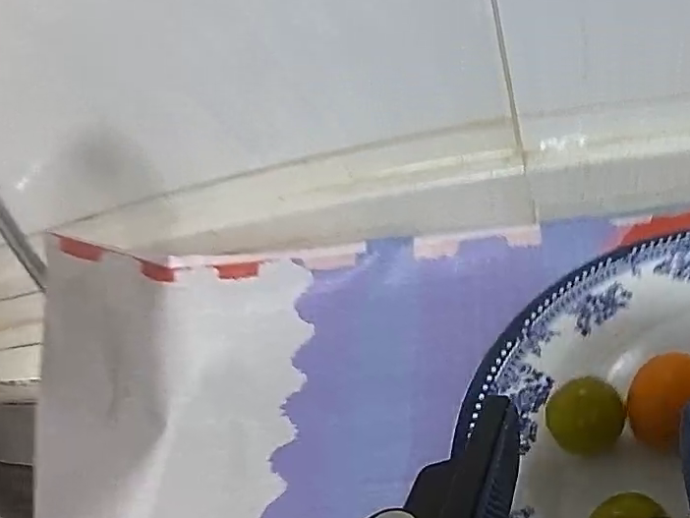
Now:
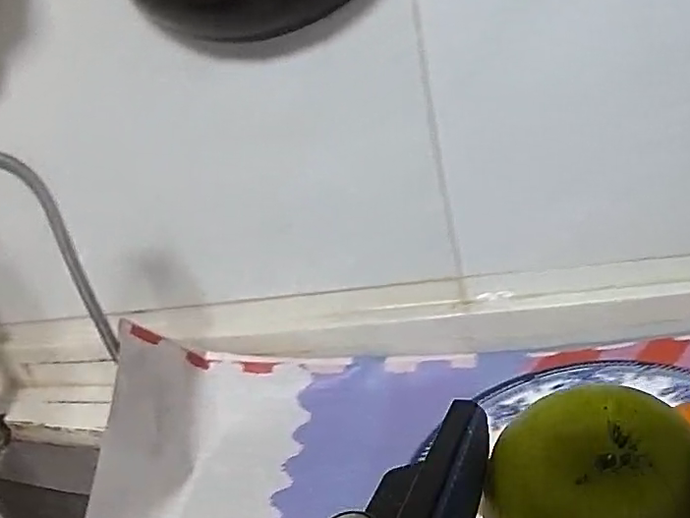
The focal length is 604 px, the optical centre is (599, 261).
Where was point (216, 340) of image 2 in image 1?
[183, 240]
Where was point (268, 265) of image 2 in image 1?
[243, 129]
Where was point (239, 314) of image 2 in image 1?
[211, 199]
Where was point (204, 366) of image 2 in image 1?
[168, 278]
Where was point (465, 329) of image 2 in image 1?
[524, 192]
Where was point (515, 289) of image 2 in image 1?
[591, 133]
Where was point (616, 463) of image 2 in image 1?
moved
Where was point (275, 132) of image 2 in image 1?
out of view
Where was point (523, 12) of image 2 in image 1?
out of view
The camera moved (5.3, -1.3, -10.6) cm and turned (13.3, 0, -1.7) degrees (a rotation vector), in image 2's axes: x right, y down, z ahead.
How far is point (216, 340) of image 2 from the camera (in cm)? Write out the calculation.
Same point in image 1: (183, 240)
Lens distortion: too large to triangulate
Estimated depth ≈ 37.6 cm
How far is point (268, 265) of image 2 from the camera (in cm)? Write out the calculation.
Same point in image 1: (243, 129)
Lens distortion: too large to triangulate
Estimated depth ≈ 37.2 cm
